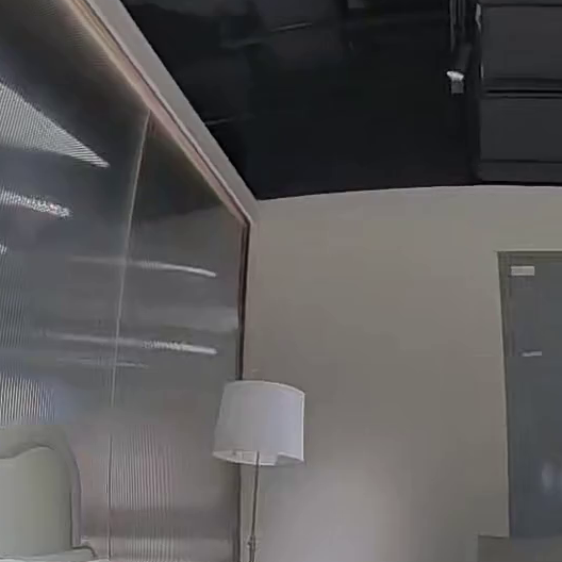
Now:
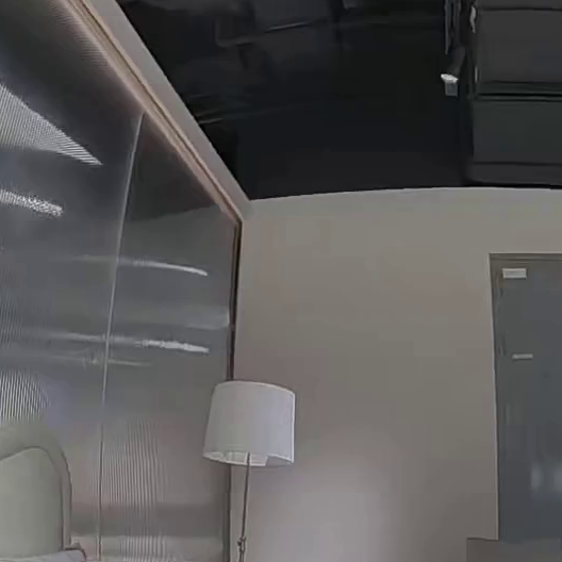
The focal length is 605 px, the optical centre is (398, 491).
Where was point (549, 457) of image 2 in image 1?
[559, 455]
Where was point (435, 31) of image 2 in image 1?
[441, 28]
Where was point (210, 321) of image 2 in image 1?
[218, 323]
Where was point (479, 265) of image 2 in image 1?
[487, 263]
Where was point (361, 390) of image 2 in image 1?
[370, 389]
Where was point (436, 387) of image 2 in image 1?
[446, 386]
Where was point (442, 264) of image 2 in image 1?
[450, 263]
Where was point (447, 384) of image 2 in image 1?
[457, 383]
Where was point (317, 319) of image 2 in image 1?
[326, 319]
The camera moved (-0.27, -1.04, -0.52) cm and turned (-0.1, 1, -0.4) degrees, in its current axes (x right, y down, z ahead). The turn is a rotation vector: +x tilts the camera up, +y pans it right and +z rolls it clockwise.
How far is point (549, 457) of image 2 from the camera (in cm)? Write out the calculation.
Same point in image 1: (559, 455)
Lens distortion: small
With the camera's turn undone = (559, 455) rotated by (0.1, -1, 0.4) degrees = (548, 455)
Parallax in y = 455 - 457 = -2 px, too small to triangulate
Estimated depth: about 298.1 cm
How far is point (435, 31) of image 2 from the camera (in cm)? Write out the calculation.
Same point in image 1: (441, 28)
Lens distortion: too large to triangulate
Estimated depth: about 287.5 cm
